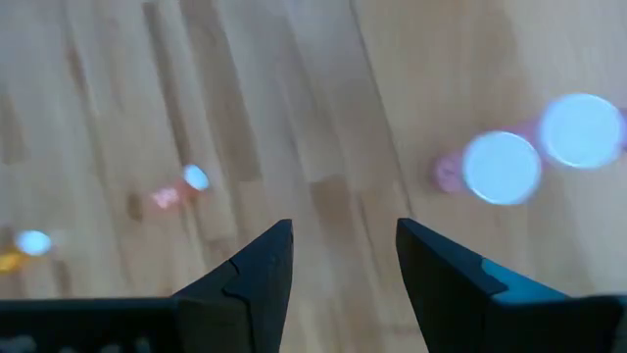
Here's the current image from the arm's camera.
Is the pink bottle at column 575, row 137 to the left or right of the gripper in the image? right
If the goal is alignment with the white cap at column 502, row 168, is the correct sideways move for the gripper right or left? right
